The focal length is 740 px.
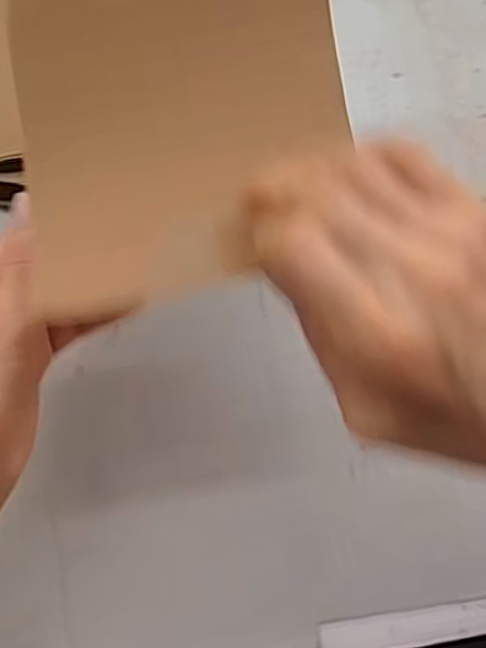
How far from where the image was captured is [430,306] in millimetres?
215

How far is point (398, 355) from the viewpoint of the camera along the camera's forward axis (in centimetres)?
21.8

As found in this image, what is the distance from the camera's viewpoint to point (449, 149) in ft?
1.464

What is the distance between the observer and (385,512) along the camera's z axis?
0.376 metres

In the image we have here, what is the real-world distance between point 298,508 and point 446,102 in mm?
264

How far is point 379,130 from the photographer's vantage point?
448 mm

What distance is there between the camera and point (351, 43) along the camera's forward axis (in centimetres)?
46.4

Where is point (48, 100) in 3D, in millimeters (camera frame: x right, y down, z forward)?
(-84, -97, 305)

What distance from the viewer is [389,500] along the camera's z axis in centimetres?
37.7

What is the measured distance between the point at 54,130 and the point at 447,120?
0.259 m

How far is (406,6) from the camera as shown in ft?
1.546

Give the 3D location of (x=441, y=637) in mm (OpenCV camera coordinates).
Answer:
(94, 145, 371)

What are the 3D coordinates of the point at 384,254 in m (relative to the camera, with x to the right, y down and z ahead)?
(0.043, -0.022, 0.222)

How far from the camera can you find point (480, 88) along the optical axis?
0.455 meters
